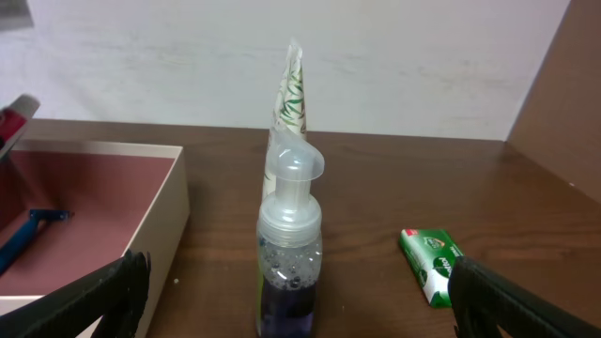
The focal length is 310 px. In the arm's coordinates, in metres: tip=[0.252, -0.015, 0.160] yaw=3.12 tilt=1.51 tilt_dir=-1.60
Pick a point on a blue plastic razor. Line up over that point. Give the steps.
Blue plastic razor: at (27, 233)
Where the gripper would land: below the picture
Gap right in the picture ≈ -0.273 m
Gap up in the picture ≈ 0.173 m
Picture right, in the arm's axes = (cos(yaw), sin(yaw)) = (cos(3.12), sin(3.12)) = (-1.000, 0.022)
Picture up, in the arm's axes = (-sin(yaw), cos(yaw)) = (-0.022, -1.000)
Move = gap right × picture right + gap up × picture up = -0.273 × (-1.000, 0.022) + 0.173 × (-0.022, -1.000) = (0.269, -0.179) m
Goal = tip + move = (0.252, -0.015) + (0.269, -0.179) = (0.521, -0.194) m
Distance to move = √(0.269² + (-0.179)²) = 0.323 m
Already lined up (within 0.02 m)? 0.323 ≥ 0.02, so no
